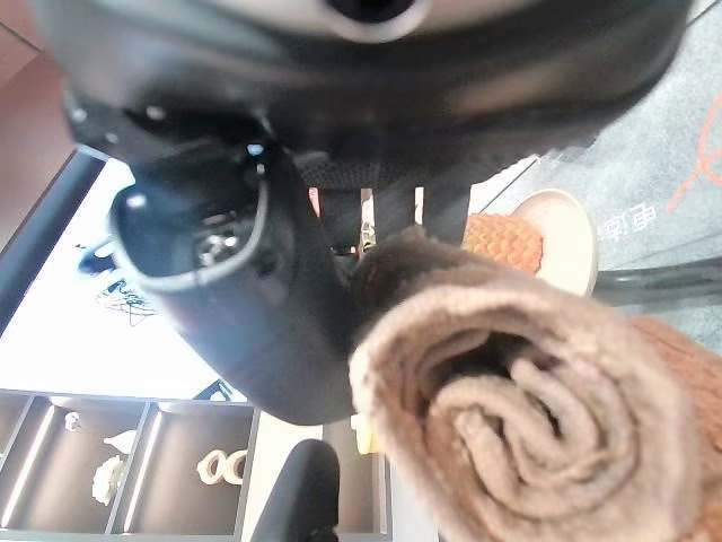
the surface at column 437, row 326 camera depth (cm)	7.4
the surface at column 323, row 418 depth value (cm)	9.1
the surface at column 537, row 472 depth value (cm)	7.1
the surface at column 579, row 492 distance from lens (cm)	7.0
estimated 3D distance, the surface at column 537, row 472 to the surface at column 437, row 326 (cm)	3.6
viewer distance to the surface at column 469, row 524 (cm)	7.1
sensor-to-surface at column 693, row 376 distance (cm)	8.6
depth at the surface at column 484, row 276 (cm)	7.6
